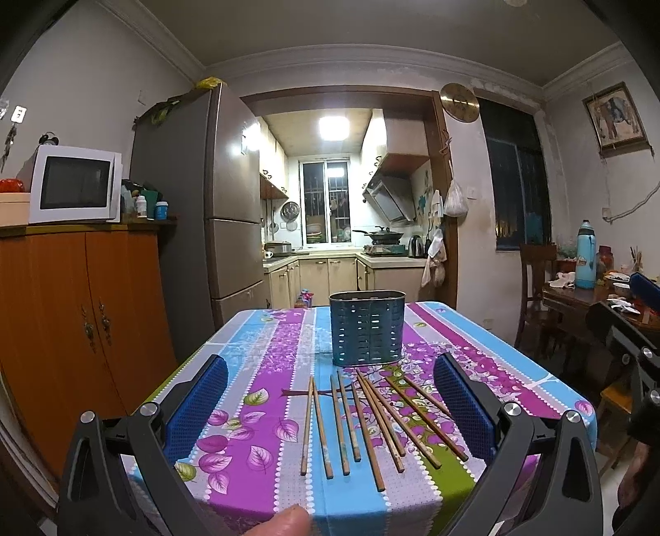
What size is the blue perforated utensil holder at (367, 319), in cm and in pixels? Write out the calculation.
Physical size ≈ 15.5 cm
Edges: (366, 291), (371, 364)
Size in the image = √((371 − 366)² + (364 − 291)²) = 73 px
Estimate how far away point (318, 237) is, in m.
3.903
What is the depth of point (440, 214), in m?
1.628
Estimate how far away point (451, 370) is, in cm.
9.6
